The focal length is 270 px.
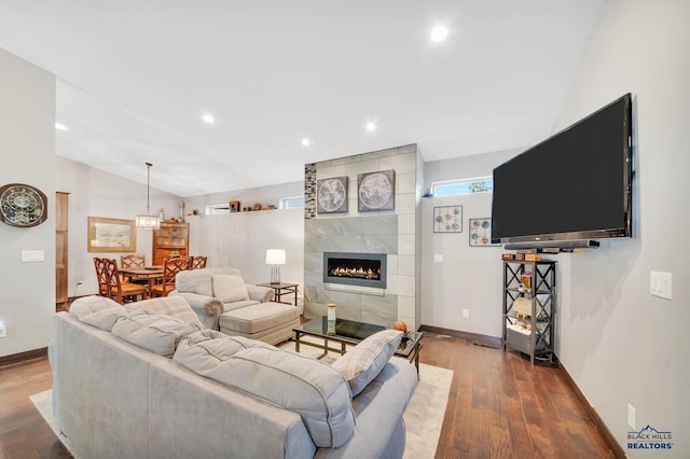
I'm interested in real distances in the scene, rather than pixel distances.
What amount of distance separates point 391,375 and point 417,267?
2.72m

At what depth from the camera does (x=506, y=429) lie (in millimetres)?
1913

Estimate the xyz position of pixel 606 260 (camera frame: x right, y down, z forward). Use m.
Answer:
(1.86, 0.22, 1.91)

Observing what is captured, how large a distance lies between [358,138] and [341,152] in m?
0.54

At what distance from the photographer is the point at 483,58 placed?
2.33 m

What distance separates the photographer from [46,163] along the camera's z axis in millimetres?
3164

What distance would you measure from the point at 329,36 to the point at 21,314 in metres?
4.34

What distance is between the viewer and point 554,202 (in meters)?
2.14

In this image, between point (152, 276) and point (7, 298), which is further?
point (152, 276)

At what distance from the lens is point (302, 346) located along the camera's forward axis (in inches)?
131

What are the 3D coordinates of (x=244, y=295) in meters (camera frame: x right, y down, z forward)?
(-1.41, 0.92, 3.75)

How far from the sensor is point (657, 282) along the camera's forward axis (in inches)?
53.7

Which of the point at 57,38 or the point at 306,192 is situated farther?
the point at 306,192

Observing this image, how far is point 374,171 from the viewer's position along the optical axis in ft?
13.6

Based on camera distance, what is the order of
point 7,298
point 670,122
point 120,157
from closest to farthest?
point 670,122 → point 7,298 → point 120,157

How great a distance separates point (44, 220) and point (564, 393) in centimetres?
569

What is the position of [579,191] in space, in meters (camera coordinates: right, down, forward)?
(1.65, -0.27, 1.89)

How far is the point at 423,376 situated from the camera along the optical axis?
2674mm

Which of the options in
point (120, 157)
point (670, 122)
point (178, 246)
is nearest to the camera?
point (670, 122)

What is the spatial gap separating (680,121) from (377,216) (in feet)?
10.1

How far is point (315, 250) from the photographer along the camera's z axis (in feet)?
15.5

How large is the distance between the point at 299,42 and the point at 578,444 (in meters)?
3.68

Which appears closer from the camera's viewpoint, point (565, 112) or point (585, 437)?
point (585, 437)
